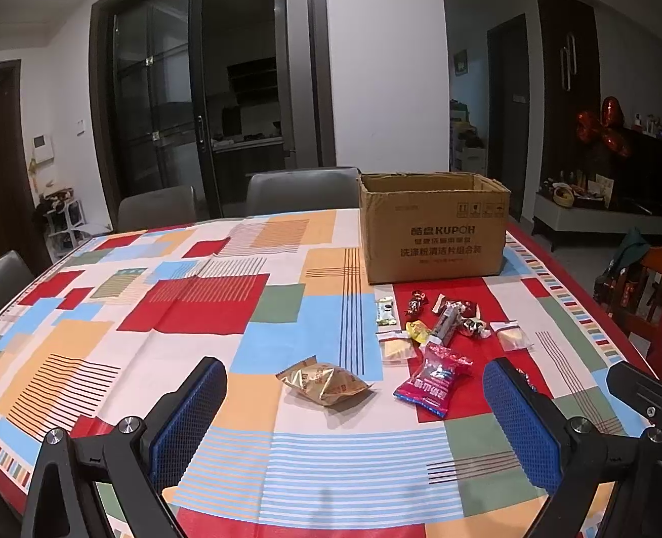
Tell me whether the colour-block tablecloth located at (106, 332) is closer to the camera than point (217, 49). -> yep
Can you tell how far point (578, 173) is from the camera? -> 201.4 cm
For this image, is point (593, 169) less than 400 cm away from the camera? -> yep
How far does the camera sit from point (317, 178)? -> 93.5 cm
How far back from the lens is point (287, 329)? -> 42.3 cm
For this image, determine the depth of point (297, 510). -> 20.2 cm
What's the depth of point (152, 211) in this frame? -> 96.7 cm
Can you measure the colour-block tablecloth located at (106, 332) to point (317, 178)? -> 72.4 cm
